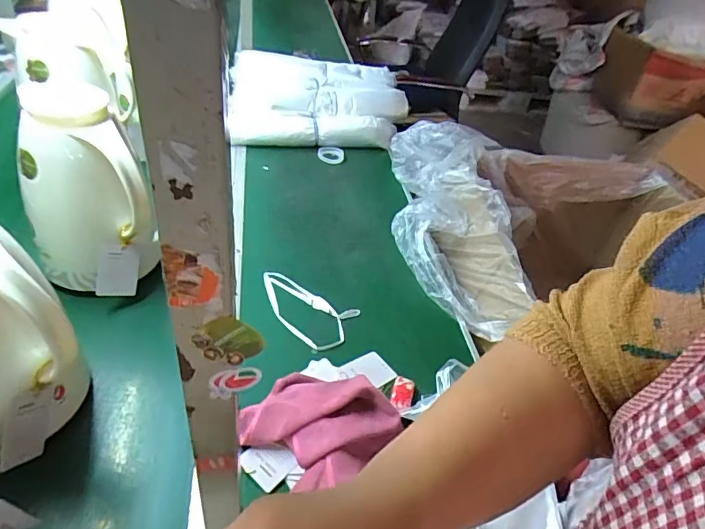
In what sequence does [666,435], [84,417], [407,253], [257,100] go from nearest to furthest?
[666,435], [84,417], [407,253], [257,100]

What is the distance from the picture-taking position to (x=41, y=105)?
54.6cm

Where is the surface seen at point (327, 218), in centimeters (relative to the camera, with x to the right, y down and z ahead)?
(-4.8, -8.8, 91.3)

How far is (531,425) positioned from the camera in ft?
0.97

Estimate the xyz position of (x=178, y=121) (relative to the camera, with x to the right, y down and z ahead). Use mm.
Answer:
(-64, -52, 176)

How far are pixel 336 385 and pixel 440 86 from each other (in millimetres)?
1817

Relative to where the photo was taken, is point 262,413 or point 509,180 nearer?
point 262,413

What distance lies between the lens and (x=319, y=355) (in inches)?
25.55

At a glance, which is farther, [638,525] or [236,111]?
[236,111]

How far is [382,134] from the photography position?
115.8cm

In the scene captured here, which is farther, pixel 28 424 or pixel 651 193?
pixel 651 193

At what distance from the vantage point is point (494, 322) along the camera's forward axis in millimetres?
712

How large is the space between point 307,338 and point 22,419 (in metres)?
0.33

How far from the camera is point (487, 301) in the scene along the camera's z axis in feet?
2.47

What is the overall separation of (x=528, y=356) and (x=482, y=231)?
0.53 metres

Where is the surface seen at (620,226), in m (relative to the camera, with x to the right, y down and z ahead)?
(0.636, -0.090, 1.139)

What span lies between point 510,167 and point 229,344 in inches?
35.40

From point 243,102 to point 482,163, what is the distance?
1.849 ft

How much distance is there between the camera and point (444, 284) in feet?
2.47

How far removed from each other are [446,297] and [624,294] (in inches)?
17.94

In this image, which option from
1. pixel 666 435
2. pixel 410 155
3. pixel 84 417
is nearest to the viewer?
pixel 666 435

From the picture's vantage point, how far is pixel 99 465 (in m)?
0.52

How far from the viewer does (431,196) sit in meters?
0.91
